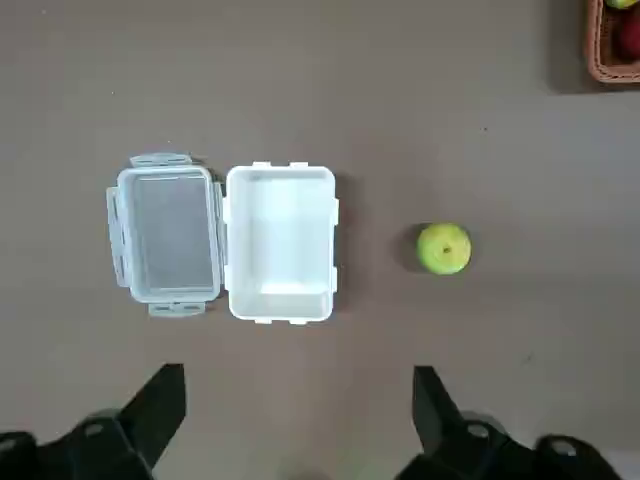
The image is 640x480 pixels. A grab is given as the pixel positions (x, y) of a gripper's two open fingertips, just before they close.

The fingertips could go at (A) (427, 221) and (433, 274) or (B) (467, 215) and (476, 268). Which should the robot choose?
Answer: A

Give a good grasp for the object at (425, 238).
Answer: [[427, 271], [456, 221]]

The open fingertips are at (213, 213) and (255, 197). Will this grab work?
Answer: No

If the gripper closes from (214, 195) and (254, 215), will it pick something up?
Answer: Yes

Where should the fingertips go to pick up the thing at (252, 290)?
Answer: [[319, 239], [342, 240]]

